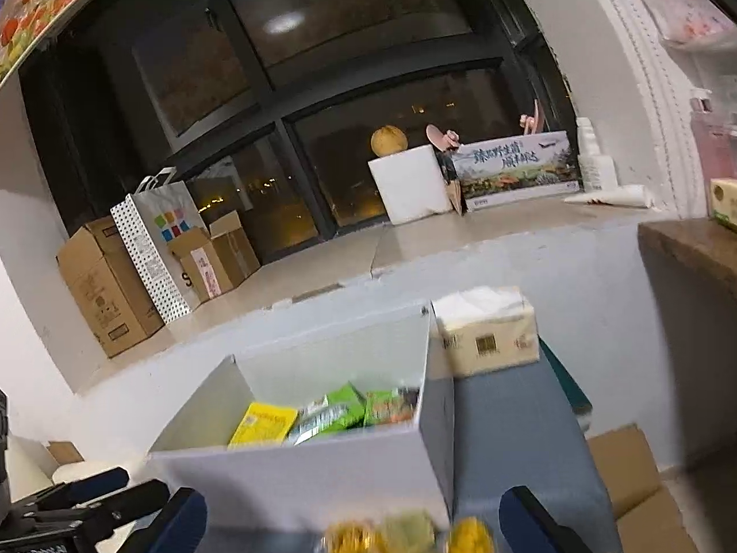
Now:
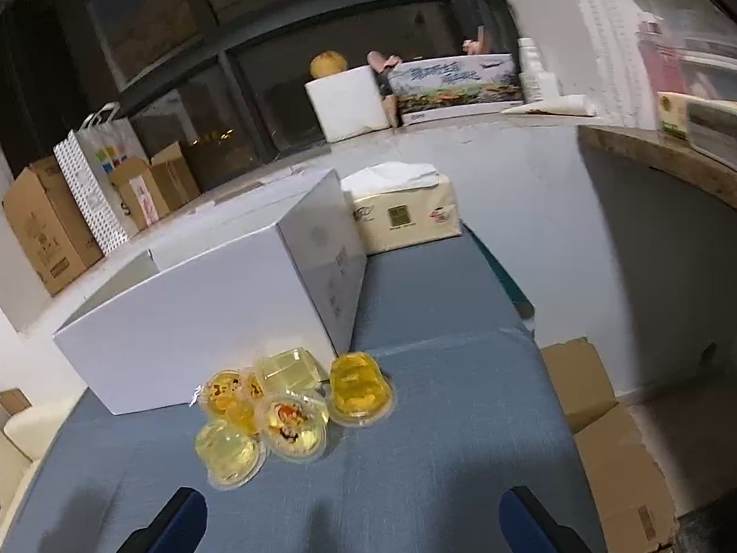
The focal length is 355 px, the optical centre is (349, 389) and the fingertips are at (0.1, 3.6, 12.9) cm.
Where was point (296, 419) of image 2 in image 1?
out of view
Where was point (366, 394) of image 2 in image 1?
out of view
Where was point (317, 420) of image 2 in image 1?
out of view
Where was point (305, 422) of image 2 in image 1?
out of view
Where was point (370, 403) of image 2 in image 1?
out of view
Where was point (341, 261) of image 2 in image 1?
[445, 411]
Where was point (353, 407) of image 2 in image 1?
out of view
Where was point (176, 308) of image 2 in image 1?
[305, 472]
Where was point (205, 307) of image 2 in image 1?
[336, 475]
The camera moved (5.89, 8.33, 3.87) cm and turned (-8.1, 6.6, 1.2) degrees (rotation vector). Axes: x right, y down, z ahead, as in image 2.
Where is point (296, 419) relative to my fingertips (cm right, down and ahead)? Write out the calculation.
Same point in image 1: out of view, so can't triangulate
Depth by eye ≈ 20.0 cm
Right of the camera = (x − centre x) × depth ÷ focal length = (296 − 349) × 20.0 ÷ 355 = -3.0 cm
Down from the camera = (y − centre y) × depth ÷ focal length = (419 − 389) × 20.0 ÷ 355 = 1.7 cm
Offset = (right, down, depth) − fingertips = (-3.0, 1.7, 20.0) − (0.1, 3.6, 12.9) = (-3.1, -1.9, 7.1) cm
Between the fingers? no
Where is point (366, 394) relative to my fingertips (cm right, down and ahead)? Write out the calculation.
Same point in image 1: out of view, so can't triangulate
Depth by eye ≈ 21.5 cm
Right of the camera = (x − centre x) × depth ÷ focal length = (366 − 349) × 21.5 ÷ 355 = 1.0 cm
Down from the camera = (y − centre y) × depth ÷ focal length = (394 − 389) × 21.5 ÷ 355 = 0.3 cm
Offset = (right, down, depth) − fingertips = (1.0, 0.3, 21.5) − (0.1, 3.6, 12.9) = (0.9, -3.3, 8.6) cm
Between the fingers? no
